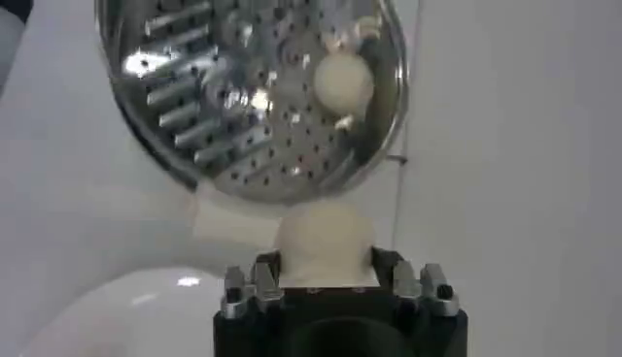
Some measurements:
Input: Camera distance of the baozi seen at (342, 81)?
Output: approximately 355mm
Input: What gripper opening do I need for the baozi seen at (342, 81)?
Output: approximately 69mm
